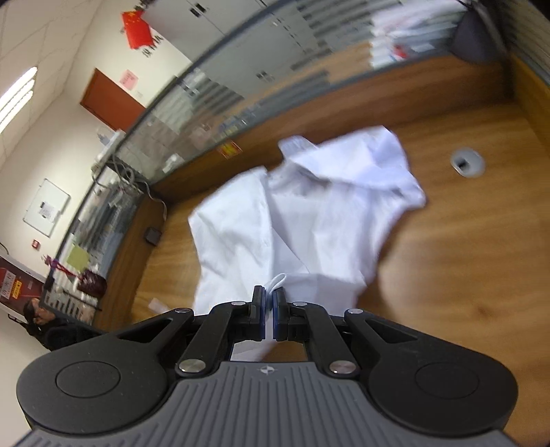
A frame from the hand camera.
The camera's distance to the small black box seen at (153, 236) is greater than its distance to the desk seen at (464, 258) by sixty-eight centimetres.
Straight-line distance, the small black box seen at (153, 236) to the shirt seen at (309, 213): seventy-three centimetres.
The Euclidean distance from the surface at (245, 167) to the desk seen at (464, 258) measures sixty-one centimetres.
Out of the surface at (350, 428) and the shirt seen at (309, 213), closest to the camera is the surface at (350, 428).
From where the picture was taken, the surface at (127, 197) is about eighty-nine centimetres away.
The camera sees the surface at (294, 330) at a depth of nine centimetres.
